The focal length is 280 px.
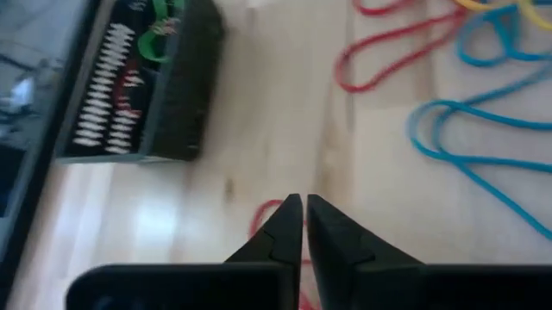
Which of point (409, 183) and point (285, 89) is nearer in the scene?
point (409, 183)

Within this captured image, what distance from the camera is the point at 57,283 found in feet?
0.840

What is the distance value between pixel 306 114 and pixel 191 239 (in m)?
0.116

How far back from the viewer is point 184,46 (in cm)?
18.8

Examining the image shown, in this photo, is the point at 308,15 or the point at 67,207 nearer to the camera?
the point at 308,15

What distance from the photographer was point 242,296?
0.116 feet

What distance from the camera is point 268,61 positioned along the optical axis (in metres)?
0.206

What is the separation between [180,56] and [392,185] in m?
0.154

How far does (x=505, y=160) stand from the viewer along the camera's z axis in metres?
0.117

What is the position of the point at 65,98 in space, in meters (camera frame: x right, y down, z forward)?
(-0.270, -0.075, 0.352)

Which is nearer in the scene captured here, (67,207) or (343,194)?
(343,194)

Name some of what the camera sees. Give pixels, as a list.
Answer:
- small red band (267, 215)

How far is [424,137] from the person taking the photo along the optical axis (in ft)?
0.453

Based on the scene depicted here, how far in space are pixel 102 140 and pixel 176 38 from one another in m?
0.116

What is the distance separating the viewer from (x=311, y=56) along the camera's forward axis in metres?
0.188

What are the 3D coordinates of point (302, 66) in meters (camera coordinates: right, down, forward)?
(0.016, -0.062, 0.189)

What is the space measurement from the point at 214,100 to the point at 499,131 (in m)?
0.183

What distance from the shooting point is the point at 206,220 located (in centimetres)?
19.1
